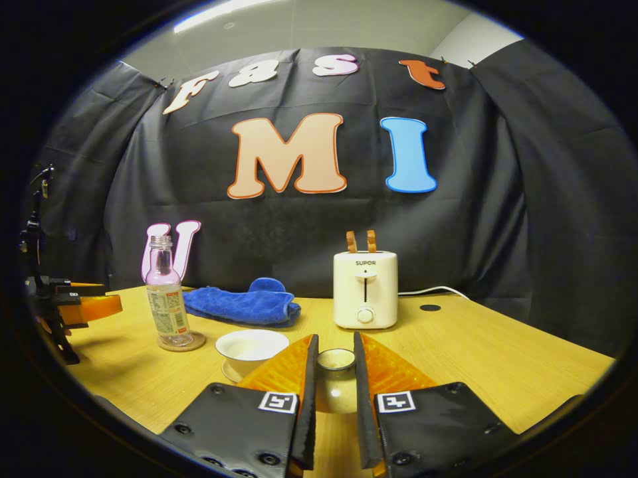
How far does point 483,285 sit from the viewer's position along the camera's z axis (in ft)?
1.814

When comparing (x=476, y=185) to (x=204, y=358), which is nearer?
(x=204, y=358)

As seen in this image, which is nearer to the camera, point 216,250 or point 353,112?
point 353,112

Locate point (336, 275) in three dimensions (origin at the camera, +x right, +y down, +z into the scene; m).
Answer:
(0.034, 0.081, 0.415)

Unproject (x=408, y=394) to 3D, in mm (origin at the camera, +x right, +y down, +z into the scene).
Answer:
(33, 69, 56)

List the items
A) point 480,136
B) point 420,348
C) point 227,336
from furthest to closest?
1. point 480,136
2. point 420,348
3. point 227,336

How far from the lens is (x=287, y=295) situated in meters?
0.479

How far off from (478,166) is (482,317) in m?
0.543

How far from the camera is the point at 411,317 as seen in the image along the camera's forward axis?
0.434 metres

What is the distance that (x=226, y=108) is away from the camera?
0.641 meters

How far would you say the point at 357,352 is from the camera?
0.360ft

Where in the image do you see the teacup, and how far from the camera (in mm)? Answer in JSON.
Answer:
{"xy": [250, 350], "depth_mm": 228}

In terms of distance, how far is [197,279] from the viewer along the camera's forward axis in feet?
2.375

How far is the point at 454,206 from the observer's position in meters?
0.558

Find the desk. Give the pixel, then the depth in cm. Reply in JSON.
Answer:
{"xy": [486, 366], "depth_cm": 17.2}

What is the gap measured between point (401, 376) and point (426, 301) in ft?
1.847

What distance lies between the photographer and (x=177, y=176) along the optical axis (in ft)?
2.285

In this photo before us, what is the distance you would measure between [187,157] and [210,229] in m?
0.358

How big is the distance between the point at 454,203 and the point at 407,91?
520 millimetres
